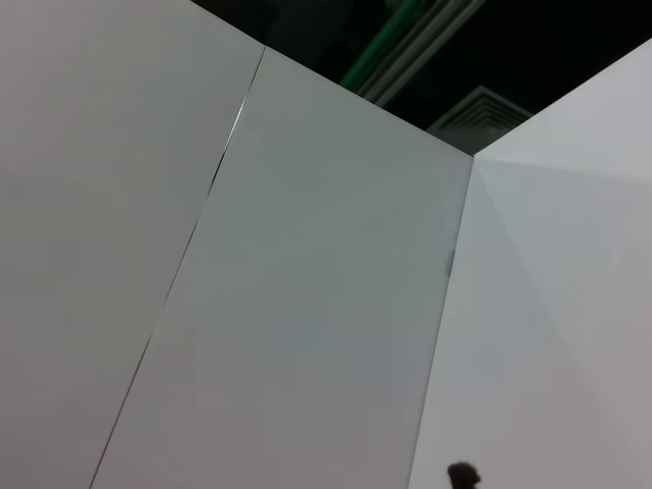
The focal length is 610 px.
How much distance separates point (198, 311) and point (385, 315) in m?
0.267

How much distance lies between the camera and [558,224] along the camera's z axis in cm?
74.2

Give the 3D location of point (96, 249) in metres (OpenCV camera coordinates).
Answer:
(-0.273, 0.004, 0.716)

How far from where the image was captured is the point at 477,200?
0.948m

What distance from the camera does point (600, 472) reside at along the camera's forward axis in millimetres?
567

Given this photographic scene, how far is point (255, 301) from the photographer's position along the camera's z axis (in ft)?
2.590

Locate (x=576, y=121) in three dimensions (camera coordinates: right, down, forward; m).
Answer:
(0.303, -0.155, 0.775)

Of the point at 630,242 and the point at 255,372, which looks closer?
the point at 630,242

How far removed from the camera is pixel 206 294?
0.763m

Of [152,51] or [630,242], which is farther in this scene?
[152,51]

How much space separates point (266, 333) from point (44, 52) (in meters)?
0.429

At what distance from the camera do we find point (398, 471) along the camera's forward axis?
0.830m

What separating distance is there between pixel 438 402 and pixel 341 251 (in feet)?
0.808

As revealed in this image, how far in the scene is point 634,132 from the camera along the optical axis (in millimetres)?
670

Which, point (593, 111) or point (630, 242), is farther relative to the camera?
point (593, 111)

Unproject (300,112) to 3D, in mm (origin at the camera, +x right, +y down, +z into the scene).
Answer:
(-46, -189, 876)

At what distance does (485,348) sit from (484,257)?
142 millimetres

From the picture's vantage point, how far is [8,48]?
2.354 feet

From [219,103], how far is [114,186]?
0.182m

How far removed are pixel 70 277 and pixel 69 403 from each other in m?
0.138

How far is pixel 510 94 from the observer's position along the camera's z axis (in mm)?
2351
